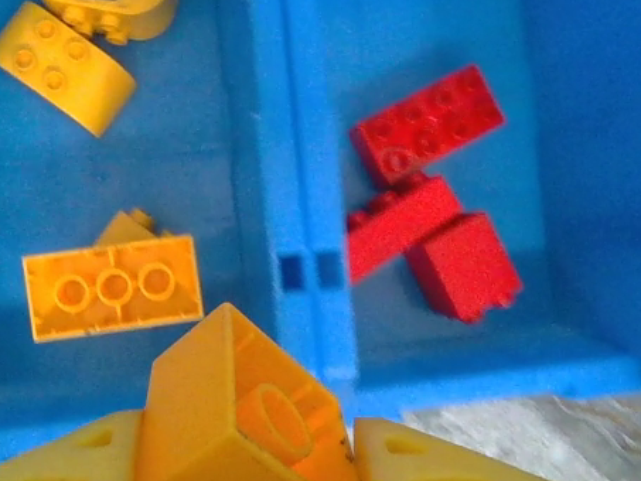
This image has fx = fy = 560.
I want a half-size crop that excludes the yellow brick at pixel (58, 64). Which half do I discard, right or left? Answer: left
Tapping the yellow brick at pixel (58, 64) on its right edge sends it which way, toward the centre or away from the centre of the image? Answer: away from the centre
